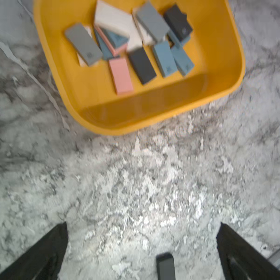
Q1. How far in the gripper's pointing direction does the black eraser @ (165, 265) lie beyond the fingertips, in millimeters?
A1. About 63 mm, forward only.

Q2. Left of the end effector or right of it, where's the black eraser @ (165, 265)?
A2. I'm going with right.

